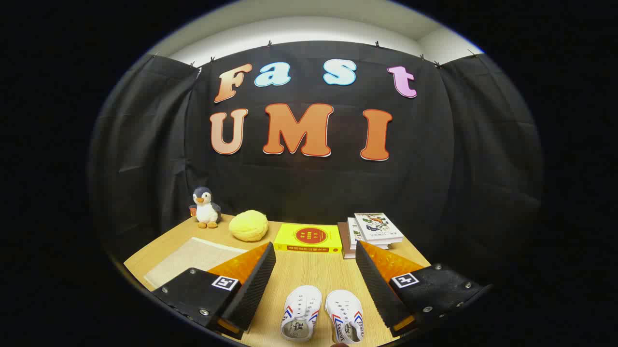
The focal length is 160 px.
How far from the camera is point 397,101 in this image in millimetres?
761

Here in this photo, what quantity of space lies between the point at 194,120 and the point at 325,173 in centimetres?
107.6

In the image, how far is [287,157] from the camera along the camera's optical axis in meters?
0.862

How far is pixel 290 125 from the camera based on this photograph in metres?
0.827

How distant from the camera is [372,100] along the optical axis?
2.538 feet

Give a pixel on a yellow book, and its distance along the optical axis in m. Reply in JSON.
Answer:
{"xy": [309, 238], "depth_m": 0.612}

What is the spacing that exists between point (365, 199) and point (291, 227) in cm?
45.0

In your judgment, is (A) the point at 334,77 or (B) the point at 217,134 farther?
(B) the point at 217,134

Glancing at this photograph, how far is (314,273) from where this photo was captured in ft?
1.442

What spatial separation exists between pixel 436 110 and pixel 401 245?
1012 mm

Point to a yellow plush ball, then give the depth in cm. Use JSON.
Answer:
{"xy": [248, 225], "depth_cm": 57.1}

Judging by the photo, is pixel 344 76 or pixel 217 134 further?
pixel 217 134

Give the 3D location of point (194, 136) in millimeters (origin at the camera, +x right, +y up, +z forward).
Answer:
(-881, 365, 881)

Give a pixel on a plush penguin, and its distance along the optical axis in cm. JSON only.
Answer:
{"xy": [206, 207], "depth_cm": 64.7}

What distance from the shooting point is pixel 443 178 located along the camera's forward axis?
2.659 feet

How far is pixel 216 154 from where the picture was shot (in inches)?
35.19

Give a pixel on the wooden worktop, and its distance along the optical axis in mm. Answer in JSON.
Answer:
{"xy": [309, 274], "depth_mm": 435}

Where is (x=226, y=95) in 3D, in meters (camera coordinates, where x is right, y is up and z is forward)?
(-0.598, 0.662, 0.815)

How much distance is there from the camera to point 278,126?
0.833m

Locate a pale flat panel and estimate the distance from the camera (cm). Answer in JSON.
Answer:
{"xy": [193, 260], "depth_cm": 37.1}

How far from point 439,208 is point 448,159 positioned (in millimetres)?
395
